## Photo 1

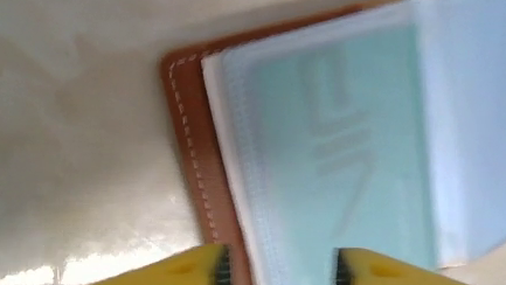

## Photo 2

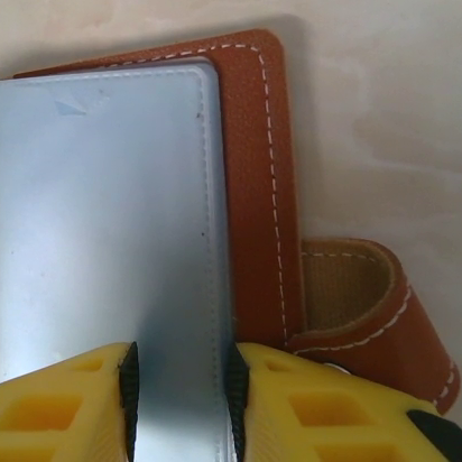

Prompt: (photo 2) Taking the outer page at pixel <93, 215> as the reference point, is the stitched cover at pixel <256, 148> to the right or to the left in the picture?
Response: Right

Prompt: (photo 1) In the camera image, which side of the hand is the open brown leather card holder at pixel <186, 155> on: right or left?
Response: Left

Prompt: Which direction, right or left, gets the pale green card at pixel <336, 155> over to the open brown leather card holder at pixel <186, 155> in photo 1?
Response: Left

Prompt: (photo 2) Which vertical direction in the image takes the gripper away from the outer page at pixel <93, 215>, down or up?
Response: Down

